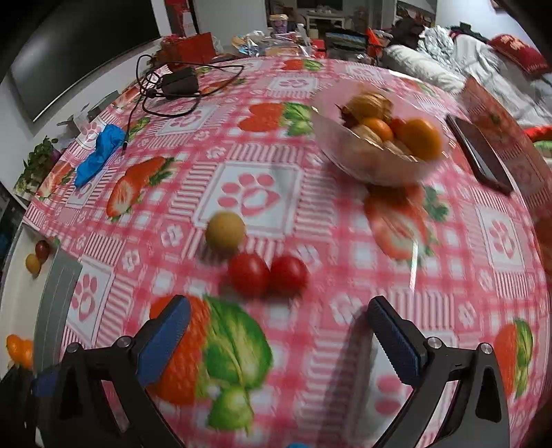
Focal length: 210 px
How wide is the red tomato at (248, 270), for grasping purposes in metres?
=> 0.022m
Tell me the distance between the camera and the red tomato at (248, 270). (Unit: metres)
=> 0.111m
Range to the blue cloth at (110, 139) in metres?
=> 0.213m
